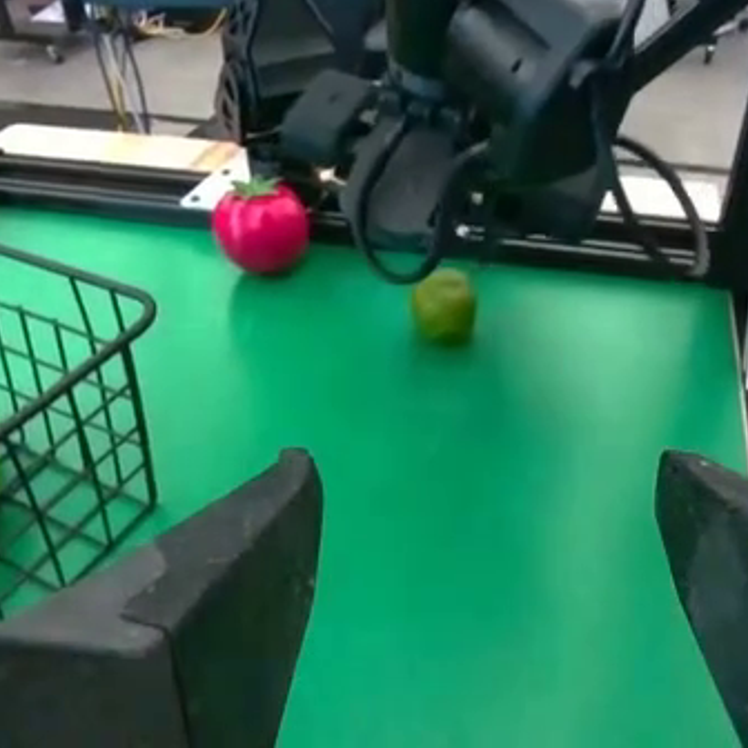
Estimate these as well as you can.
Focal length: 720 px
With left and right reversed by mistake, which of the small round yellow-green fruit at 444,294 or the red tomato at 259,212 would be picked as 'the one on the right'? -> the red tomato
Which way does the small round yellow-green fruit at 444,294 slide in the picture if it's pulled toward the red tomato at 259,212, right or left? -> left
